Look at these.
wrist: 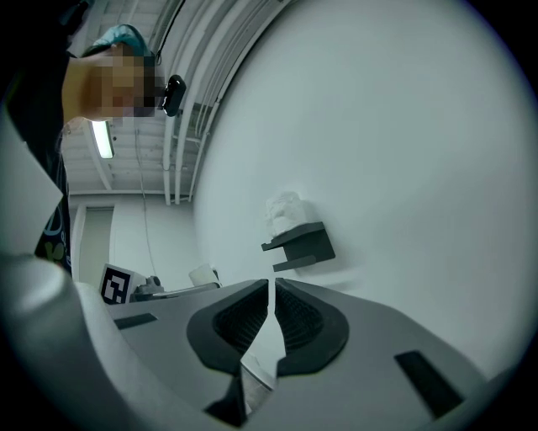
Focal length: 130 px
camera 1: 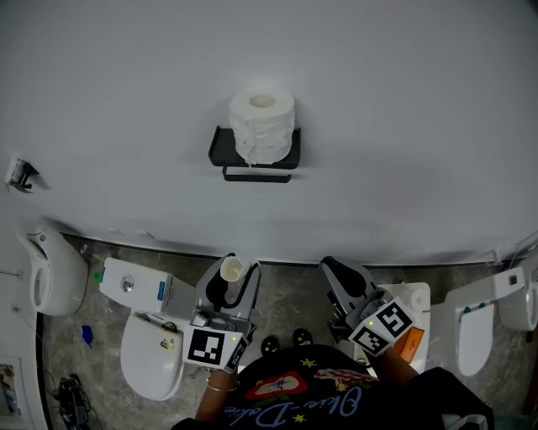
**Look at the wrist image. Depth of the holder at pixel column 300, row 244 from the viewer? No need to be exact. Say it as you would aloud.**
fourteen inches

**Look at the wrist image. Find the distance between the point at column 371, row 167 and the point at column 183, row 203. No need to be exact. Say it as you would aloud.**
one hundred ten inches

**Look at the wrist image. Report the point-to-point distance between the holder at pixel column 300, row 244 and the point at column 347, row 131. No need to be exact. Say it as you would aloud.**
thirteen inches

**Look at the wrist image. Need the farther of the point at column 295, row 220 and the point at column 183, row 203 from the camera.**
the point at column 183, row 203

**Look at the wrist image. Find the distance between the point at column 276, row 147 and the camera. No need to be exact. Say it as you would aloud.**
eighteen inches

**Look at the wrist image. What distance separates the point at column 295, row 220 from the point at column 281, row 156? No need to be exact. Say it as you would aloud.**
ten inches

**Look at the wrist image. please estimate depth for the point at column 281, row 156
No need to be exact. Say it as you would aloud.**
seventeen inches

